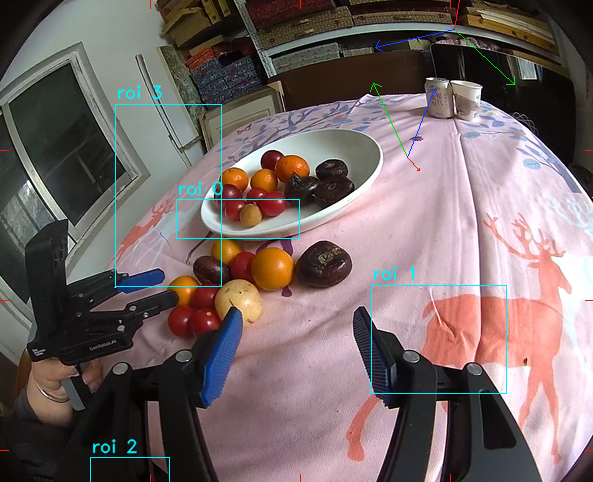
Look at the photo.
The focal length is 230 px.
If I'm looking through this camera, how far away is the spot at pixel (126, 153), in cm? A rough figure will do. 109
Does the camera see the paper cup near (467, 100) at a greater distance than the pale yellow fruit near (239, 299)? yes
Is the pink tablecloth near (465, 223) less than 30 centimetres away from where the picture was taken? yes
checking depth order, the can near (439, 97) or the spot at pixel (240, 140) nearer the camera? can near (439, 97)
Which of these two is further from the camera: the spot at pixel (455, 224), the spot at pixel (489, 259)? spot at pixel (455, 224)
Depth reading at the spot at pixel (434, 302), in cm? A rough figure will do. 15
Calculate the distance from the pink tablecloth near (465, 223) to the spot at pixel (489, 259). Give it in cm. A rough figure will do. 5
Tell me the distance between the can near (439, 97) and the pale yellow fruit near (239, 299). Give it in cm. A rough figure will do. 53
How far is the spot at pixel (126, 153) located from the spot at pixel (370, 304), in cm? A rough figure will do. 158
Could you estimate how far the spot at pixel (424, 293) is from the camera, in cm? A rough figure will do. 15
